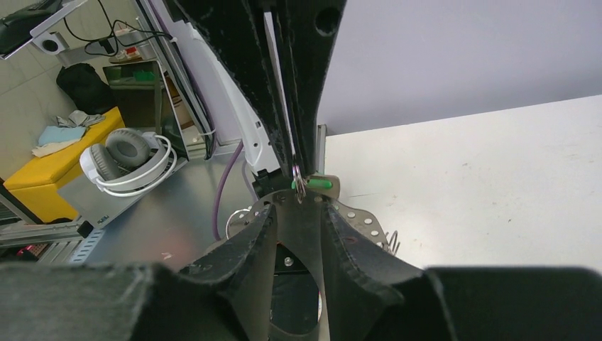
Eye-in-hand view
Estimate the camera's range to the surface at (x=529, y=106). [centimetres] 61.1 centimetres
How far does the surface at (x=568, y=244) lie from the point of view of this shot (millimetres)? 383 millimetres
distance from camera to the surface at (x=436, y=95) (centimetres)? 67.6 centimetres
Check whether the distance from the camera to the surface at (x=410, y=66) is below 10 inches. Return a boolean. false
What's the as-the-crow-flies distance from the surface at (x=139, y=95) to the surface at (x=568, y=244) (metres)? 0.902 metres
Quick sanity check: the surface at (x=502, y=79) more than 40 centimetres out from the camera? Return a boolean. true
